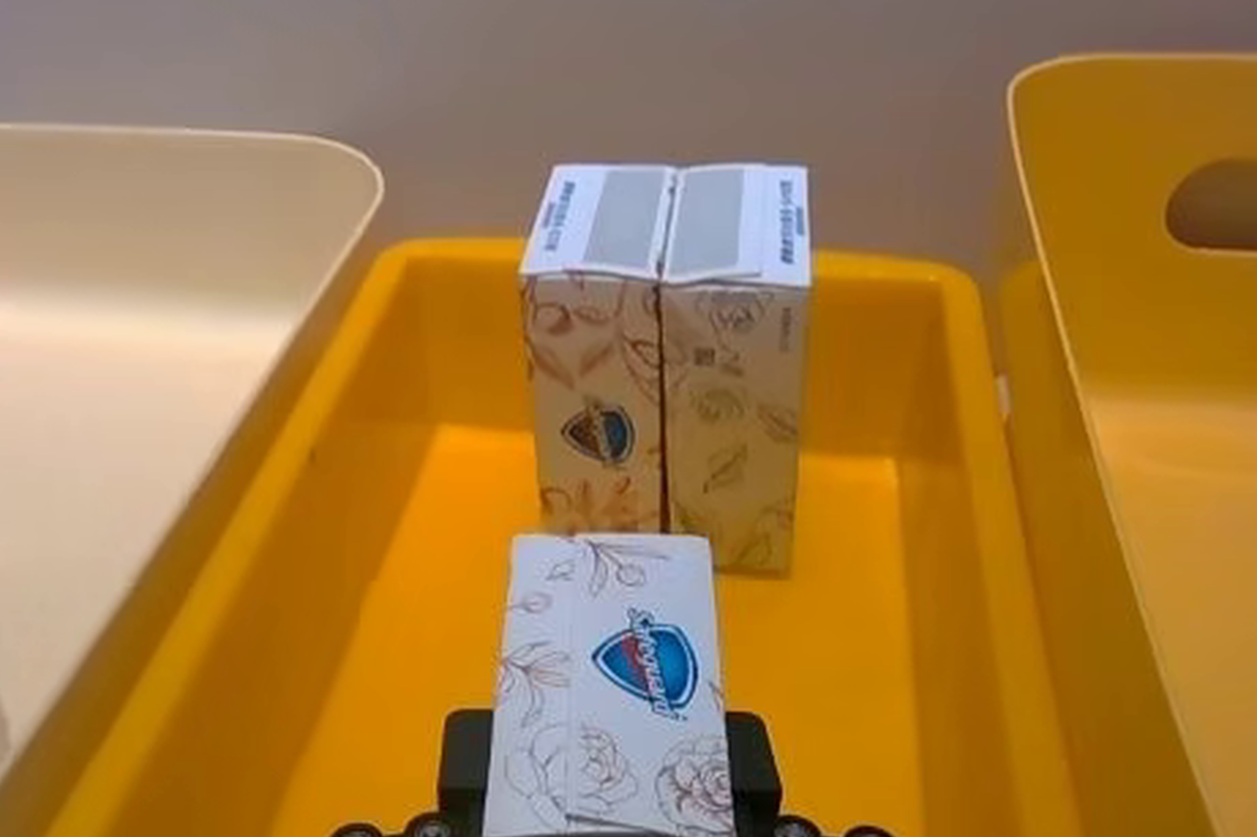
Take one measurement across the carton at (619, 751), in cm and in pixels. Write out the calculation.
Physical span ~ 3.4 cm
Edges: (492, 756), (726, 748)
Apparent span = sqrt((726 - 492)**2 + (756 - 748)**2) = 234 px
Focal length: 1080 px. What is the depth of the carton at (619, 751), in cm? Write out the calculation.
Distance = focal length * physical span / apparent span = 1080 * 3.4 / 234 = 15.7 cm
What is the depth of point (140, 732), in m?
0.208
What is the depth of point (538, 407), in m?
0.290
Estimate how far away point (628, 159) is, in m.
0.368
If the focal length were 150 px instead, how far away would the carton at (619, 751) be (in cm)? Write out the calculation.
Distance = focal length * physical span / apparent span = 150 * 3.4 / 234 = 2.2 cm
